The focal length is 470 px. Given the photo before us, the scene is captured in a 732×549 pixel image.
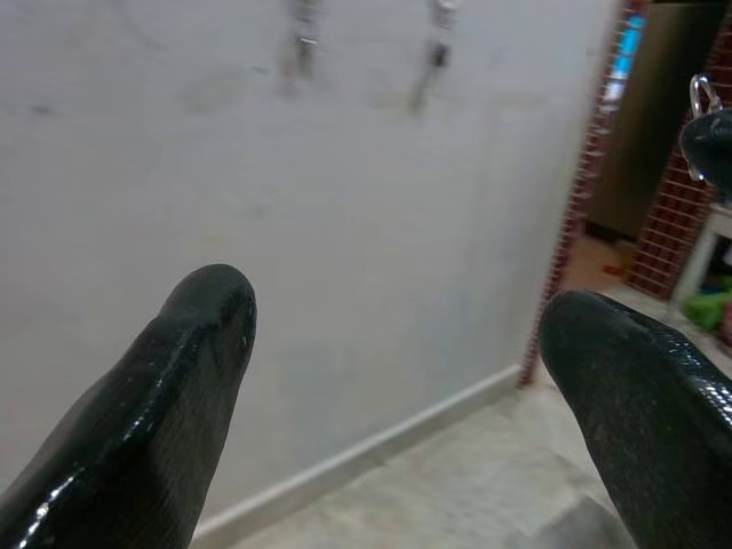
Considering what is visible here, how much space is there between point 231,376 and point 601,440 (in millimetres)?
67

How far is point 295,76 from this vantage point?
2.082 ft

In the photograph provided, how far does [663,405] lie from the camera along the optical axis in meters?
0.066

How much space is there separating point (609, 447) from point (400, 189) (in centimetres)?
78.0

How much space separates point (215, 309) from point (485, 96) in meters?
0.878

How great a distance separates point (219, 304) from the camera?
8.4cm

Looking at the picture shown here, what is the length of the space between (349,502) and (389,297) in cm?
47.9

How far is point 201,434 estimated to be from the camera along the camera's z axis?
72 mm

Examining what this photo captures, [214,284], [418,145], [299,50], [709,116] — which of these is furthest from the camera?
[418,145]

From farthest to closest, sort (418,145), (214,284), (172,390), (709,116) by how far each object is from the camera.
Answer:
(418,145)
(709,116)
(214,284)
(172,390)

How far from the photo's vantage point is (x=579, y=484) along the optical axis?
1.093 metres

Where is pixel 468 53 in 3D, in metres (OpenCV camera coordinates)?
(0.167, -0.383, 0.797)

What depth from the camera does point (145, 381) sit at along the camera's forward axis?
6.2 centimetres

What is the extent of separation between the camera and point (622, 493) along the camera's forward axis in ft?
0.247

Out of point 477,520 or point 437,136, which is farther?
point 477,520

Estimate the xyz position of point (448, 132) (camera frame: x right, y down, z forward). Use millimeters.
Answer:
(141, -260, 843)

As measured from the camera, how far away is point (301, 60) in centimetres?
62.9

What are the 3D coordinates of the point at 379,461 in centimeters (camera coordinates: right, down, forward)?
(1.9, 44.8, 111.3)

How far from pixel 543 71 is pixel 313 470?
0.951m

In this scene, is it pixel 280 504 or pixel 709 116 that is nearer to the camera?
pixel 709 116

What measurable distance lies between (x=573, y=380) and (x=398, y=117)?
0.738m

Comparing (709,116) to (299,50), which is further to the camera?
(299,50)

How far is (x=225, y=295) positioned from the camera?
0.288ft
